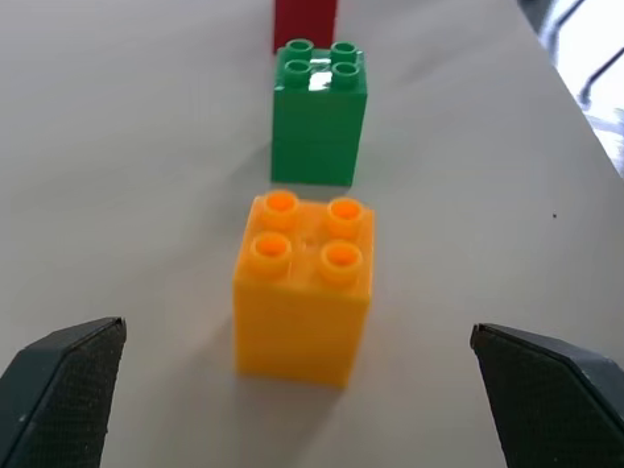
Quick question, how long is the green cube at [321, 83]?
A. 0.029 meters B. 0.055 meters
B. 0.055 meters

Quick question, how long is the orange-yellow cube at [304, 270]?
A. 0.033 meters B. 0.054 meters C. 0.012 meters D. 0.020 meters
B. 0.054 meters

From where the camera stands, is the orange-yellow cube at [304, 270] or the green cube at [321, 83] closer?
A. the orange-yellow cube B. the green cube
A. the orange-yellow cube

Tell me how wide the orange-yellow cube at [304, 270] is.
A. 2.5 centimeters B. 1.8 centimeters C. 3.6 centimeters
C. 3.6 centimeters

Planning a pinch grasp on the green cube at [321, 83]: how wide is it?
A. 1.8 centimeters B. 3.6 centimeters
B. 3.6 centimeters

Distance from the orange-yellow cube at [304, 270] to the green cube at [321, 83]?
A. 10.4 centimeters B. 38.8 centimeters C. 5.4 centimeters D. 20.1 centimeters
A. 10.4 centimeters

